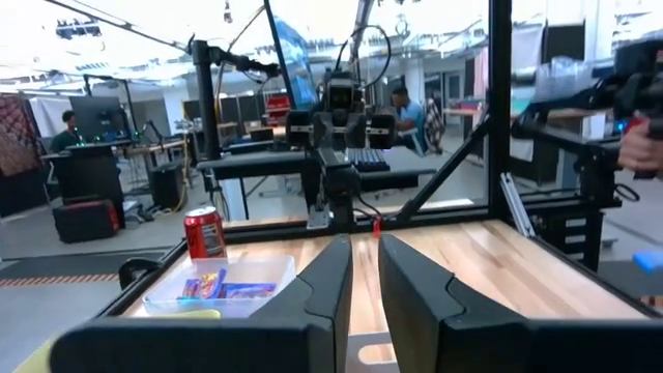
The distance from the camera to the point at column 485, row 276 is 1.8 feet.
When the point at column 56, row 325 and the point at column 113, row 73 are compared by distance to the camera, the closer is the point at column 56, row 325.
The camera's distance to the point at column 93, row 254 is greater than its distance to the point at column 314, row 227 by 8.0 feet.
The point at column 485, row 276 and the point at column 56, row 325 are 8.5 feet apart.
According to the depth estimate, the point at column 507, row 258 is 1.9 feet from the camera.
